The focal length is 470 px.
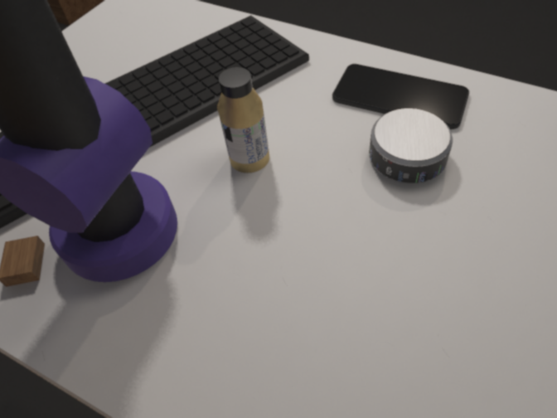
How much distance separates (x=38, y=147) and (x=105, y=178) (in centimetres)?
5.0

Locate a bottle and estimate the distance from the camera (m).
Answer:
[243, 121], 0.453 m

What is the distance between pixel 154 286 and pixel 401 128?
293 millimetres

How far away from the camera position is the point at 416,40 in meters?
1.809

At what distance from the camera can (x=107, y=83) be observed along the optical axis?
604 mm

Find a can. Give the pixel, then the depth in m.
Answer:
(409, 145), 0.470 m

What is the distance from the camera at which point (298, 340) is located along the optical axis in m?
0.392

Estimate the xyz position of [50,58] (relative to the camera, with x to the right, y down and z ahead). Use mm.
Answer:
(-141, -93, 298)

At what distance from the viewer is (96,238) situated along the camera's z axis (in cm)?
42.3

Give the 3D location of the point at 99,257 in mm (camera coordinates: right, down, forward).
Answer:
(-156, 42, 418)

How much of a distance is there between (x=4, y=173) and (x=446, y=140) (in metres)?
0.392

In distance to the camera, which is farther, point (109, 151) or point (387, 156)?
point (387, 156)

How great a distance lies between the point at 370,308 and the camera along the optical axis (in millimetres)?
404

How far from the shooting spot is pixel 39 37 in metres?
0.286

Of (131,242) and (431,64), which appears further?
(431,64)

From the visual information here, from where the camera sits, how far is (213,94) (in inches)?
22.68

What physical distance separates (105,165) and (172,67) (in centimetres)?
28.9

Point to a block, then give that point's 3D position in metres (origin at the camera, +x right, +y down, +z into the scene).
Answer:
(21, 261), at (-0.237, 0.049, 0.446)

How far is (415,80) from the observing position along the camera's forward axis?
573 mm

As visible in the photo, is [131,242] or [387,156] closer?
[131,242]
